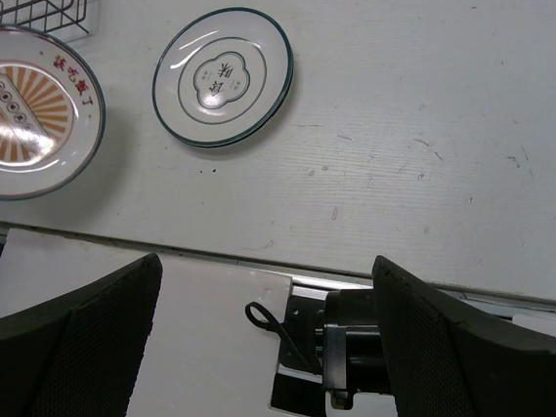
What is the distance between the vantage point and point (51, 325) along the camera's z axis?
79 millimetres

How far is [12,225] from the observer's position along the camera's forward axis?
0.538 m

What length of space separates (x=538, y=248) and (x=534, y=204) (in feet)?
0.134

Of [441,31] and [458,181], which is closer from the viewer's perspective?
[458,181]

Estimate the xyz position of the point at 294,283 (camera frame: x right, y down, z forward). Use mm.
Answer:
(17, 78, 397)

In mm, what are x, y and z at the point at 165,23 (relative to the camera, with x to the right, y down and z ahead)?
(-155, -255, 534)

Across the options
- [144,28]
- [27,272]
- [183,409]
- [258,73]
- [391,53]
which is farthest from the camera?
[144,28]

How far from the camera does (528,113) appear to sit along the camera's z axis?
1.205ft

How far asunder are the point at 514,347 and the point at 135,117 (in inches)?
20.65

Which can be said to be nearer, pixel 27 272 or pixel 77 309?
pixel 77 309

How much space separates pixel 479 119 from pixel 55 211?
529 millimetres

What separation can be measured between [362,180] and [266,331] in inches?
7.33

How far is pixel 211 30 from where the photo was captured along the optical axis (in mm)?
489

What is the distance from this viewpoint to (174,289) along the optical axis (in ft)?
1.417

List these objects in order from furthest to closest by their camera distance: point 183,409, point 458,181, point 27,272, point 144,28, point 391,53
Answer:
1. point 144,28
2. point 27,272
3. point 391,53
4. point 183,409
5. point 458,181

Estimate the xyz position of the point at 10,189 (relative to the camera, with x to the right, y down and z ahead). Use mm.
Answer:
(-309, -21, 441)

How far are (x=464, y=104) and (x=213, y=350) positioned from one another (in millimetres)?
365

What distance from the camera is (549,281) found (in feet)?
1.082

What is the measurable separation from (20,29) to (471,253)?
547 mm

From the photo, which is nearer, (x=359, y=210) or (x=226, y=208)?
(x=359, y=210)

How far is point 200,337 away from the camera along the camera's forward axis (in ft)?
1.344

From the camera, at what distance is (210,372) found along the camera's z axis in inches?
15.65

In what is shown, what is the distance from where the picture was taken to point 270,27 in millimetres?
461
